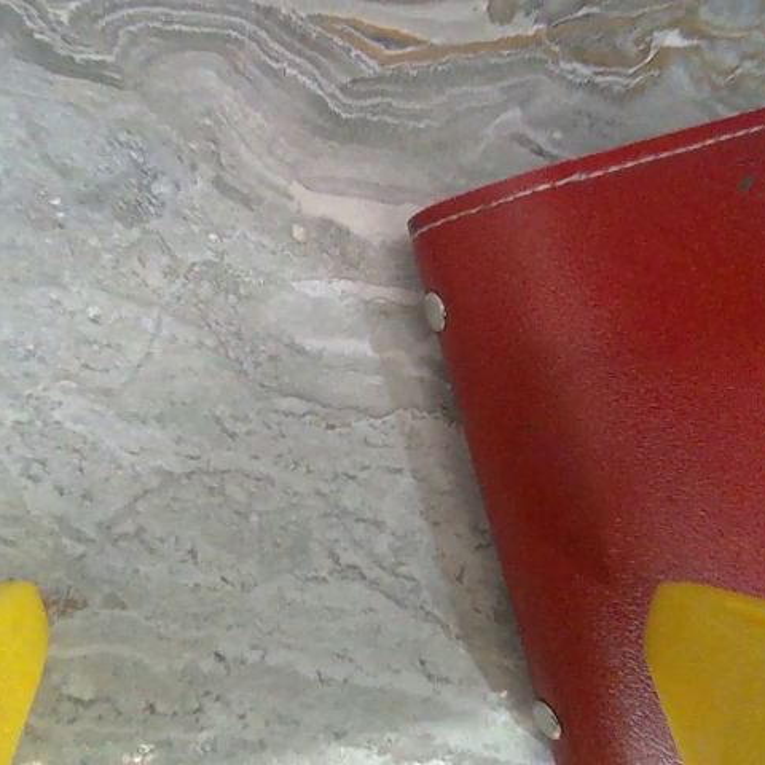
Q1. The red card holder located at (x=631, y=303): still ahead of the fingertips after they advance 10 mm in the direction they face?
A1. yes

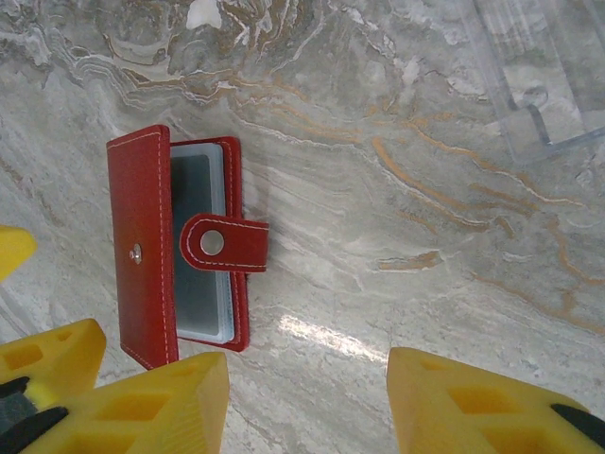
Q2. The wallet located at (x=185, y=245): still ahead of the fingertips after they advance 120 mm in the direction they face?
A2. no

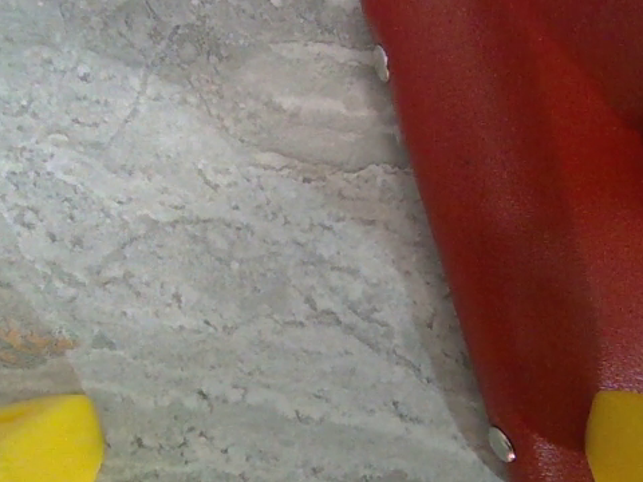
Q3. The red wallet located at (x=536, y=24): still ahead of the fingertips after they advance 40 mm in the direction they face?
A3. no

